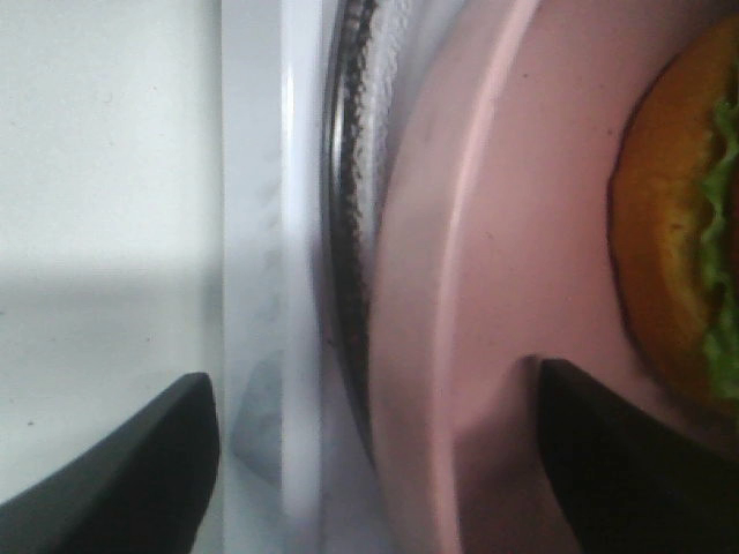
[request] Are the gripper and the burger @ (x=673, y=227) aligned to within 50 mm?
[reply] no
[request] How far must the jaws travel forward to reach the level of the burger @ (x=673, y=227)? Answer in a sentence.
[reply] The forward distance from the fingertips along the tool axis to the burger @ (x=673, y=227) is 1.8 cm.
